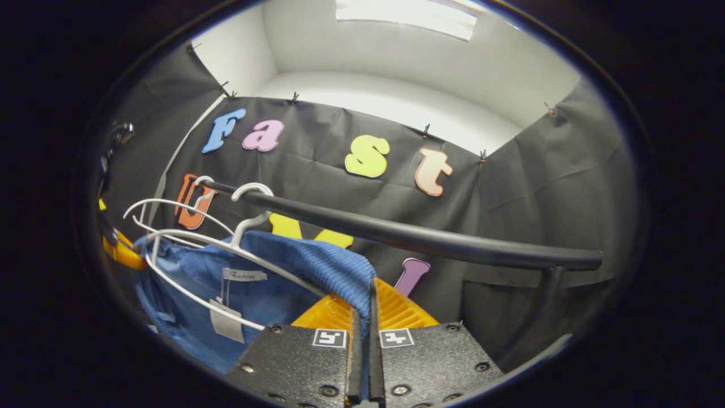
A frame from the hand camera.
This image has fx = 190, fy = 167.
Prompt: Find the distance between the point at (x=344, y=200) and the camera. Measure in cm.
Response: Looks like 74.0 cm.

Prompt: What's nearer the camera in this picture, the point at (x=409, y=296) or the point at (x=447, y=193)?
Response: The nearer one is the point at (x=409, y=296).

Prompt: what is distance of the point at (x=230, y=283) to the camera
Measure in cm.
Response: About 14.6 cm.

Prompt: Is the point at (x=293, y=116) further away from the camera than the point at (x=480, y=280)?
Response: yep

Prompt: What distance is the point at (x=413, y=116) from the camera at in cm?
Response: Roughly 151.9 cm.

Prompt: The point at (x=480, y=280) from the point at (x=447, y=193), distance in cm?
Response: approx 47.0 cm

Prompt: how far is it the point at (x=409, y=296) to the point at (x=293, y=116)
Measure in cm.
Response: Close to 116.5 cm.

